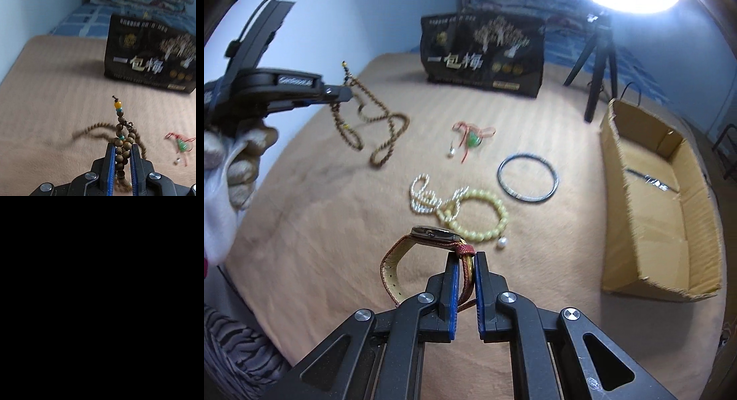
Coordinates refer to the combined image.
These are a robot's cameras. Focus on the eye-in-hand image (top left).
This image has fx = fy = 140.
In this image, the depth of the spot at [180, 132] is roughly 9.8 inches.
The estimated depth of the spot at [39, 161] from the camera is 8.3 inches.
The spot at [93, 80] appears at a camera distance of 13.1 inches.
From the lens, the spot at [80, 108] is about 11.1 inches away.
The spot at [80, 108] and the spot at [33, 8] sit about 15.9 inches from each other.
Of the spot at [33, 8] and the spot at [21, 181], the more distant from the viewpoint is the spot at [33, 8].
